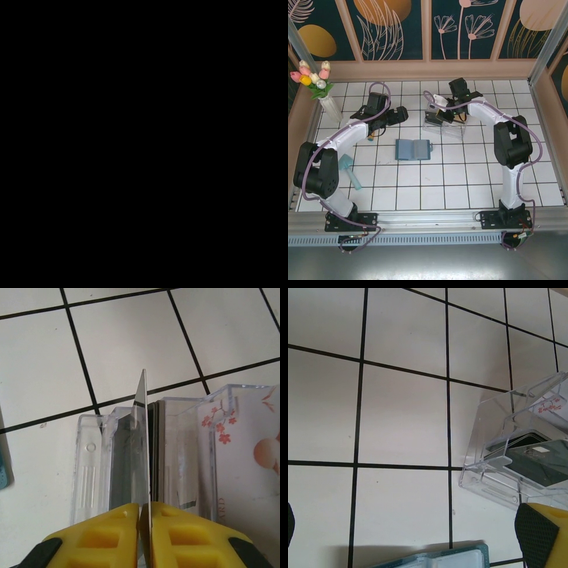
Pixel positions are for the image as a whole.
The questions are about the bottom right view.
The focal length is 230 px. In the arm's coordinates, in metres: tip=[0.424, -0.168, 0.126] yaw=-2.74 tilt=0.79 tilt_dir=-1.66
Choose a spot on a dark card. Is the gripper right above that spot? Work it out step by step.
Dark card: at (548, 460)
Going straight down, the gripper lands at: (346, 495)
Offset right in the image ~ 0.167 m
Offset up in the image ~ 0.029 m
Image right, in the arm's axes = (cos(yaw), sin(yaw)) = (cos(-2.74), sin(-2.74)) = (-0.920, -0.391)
Image up, in the arm's axes = (-sin(yaw), cos(yaw)) = (0.391, -0.920)
Move = offset right * image right + offset up * image up = 0.167 * (-0.920, -0.391) + 0.029 * (0.391, -0.920) = (-0.142, -0.092) m
New position = tip + move = (0.424, -0.168) + (-0.142, -0.092) = (0.282, -0.260) m
Length of the move = sqrt((-0.142)**2 + (-0.092)**2) = 0.169 m
Lined up (within 0.02 m)? 0.169 >= 0.02, so no
